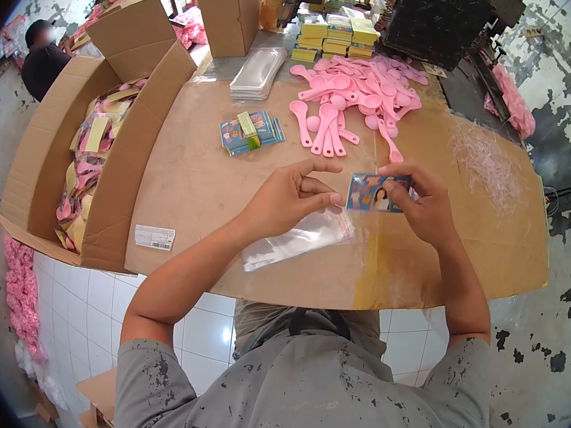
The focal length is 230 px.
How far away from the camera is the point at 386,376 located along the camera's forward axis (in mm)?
341

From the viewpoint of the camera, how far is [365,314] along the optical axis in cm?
52.4

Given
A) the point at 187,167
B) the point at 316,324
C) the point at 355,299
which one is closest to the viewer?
the point at 355,299

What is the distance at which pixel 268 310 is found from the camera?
519 millimetres

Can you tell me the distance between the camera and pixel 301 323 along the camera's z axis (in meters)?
0.438

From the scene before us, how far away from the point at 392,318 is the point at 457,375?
1.046 metres

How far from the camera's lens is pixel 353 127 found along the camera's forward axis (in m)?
0.424

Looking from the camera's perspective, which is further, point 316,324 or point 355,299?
point 316,324

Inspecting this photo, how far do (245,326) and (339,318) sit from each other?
237 mm

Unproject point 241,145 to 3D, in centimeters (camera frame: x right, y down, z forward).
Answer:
(-8.1, -12.6, 39.8)

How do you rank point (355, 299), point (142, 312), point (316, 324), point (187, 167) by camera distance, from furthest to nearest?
point (316, 324)
point (187, 167)
point (355, 299)
point (142, 312)

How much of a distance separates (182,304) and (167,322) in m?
0.056

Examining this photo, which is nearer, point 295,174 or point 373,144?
point 295,174

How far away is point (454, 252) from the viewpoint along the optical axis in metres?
0.256

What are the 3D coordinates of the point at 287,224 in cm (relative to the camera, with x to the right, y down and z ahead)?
(0.3, 1.4, 29.0)

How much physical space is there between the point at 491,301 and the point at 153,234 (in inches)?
29.76

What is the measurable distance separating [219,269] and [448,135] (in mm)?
578

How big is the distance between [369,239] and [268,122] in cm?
28.4

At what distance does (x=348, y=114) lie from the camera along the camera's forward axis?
43.0 cm

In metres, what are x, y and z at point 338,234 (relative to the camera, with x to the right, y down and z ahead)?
(0.087, 0.033, 0.365)

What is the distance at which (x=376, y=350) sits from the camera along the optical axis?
1.455ft

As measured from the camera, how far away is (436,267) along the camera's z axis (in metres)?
0.354

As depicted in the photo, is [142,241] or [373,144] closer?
[142,241]
